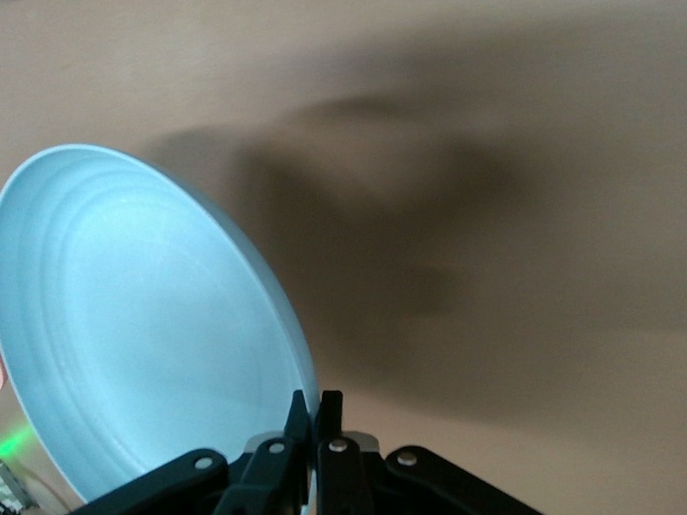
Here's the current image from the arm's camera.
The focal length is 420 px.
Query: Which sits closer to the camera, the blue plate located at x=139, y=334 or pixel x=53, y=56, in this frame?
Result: the blue plate located at x=139, y=334
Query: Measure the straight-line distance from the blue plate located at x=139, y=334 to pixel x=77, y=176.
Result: ~2.9 in
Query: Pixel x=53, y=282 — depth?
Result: ~7.6 in
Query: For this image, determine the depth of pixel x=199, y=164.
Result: ~9.6 in
